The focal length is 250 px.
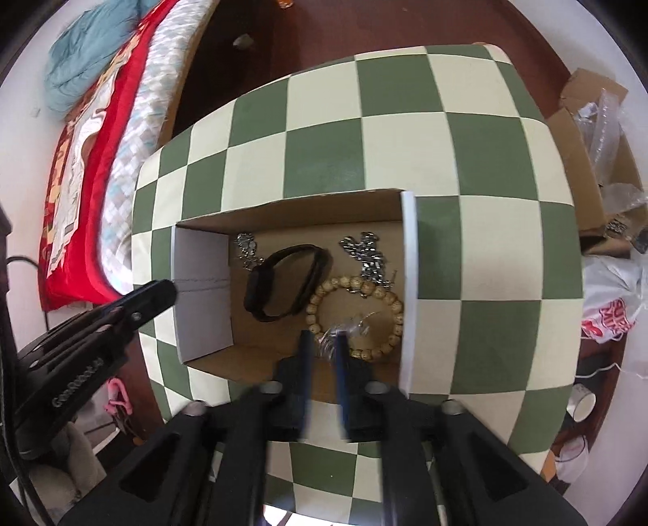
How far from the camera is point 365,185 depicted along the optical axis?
0.185 metres

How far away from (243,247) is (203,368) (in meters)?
0.114

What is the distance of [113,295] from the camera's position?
34.1 centimetres

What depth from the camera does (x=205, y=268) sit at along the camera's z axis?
20.2 cm

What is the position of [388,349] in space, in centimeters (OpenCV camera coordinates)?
(4.9, 5.5, 17.6)

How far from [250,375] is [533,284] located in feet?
0.727

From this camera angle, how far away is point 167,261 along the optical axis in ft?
0.898

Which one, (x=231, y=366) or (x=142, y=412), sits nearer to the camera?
(x=231, y=366)

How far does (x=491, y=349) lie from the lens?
153 mm

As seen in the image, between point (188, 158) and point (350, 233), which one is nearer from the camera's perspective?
point (350, 233)

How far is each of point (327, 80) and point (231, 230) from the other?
0.575ft

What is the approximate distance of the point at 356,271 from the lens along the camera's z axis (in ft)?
0.615

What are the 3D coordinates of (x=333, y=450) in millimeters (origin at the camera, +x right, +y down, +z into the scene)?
(12, 172, 201)

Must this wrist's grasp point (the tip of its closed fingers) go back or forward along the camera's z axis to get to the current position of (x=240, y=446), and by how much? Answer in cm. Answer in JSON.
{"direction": "back", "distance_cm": 7.8}

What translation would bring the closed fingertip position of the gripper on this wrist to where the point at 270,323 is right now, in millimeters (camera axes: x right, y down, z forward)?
(-47, 7, 88)

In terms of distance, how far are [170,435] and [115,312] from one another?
85 millimetres

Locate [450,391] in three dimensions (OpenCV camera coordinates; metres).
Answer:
(0.102, 0.093, 0.165)

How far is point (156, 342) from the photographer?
0.963ft

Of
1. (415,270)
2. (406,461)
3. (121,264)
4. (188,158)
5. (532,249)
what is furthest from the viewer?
(121,264)

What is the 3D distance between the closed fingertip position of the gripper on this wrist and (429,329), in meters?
0.089

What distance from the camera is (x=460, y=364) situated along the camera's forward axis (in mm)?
163

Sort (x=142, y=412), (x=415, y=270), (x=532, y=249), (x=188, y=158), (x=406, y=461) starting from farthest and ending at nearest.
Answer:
(x=142, y=412) → (x=188, y=158) → (x=532, y=249) → (x=415, y=270) → (x=406, y=461)

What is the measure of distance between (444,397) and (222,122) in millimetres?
358

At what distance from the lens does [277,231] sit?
0.210 m

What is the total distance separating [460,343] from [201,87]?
4.389 ft

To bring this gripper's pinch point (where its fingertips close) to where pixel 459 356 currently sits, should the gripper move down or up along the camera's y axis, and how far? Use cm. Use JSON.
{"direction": "down", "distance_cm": 2.5}

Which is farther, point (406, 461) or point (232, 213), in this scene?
point (232, 213)
